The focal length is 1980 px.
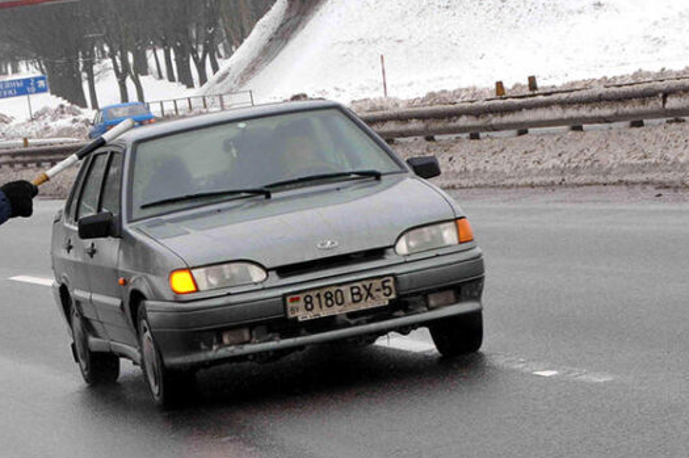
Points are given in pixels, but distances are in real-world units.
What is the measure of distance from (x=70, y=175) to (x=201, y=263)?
34117mm

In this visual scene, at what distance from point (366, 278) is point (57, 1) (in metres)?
62.1

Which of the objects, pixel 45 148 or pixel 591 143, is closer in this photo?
pixel 591 143

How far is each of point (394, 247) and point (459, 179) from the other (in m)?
17.8

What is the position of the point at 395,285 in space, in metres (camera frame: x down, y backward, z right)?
(0.29, -10.03, 0.26)

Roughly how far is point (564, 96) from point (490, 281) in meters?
13.3

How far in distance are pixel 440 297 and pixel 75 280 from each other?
2.53 m

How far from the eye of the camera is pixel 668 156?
2378 cm

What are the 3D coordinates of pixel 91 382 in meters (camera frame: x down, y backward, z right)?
(0.92, -11.81, -1.52)

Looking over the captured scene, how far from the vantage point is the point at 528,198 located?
75.7 ft

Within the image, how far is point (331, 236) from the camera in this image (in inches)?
396

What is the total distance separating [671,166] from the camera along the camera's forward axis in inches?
916

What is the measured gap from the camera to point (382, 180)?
1096 centimetres

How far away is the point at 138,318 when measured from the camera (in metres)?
10.4

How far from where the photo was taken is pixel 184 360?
997 cm

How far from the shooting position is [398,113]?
1287 inches

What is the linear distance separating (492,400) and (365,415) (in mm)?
605

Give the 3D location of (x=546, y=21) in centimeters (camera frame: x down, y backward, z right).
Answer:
(-629, -6071, 612)

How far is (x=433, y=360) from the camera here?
10.9 m
